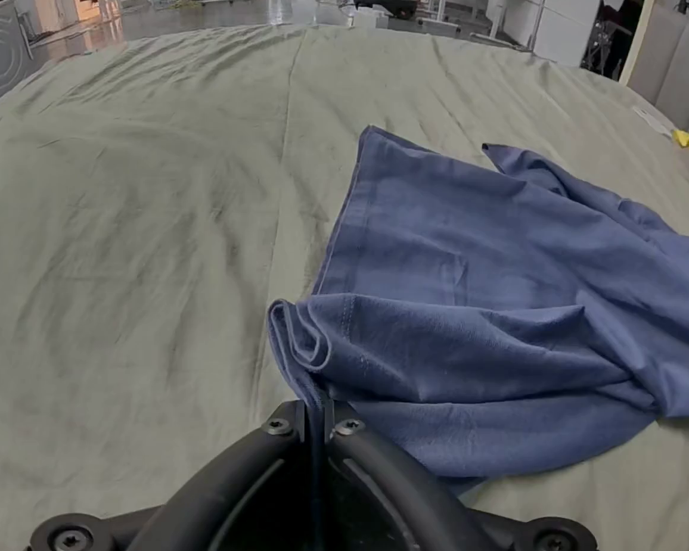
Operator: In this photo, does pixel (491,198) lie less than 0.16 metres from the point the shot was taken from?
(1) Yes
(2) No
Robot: 2
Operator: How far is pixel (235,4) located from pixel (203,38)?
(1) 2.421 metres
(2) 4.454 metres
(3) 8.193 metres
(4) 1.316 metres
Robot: 2
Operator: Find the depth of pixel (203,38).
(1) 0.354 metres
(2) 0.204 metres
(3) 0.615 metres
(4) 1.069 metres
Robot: 3
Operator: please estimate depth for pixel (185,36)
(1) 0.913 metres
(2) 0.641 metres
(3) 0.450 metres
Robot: 2
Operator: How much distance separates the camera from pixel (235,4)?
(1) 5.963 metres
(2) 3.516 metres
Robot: 2
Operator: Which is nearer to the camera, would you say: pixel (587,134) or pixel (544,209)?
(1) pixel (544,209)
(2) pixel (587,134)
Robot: 1
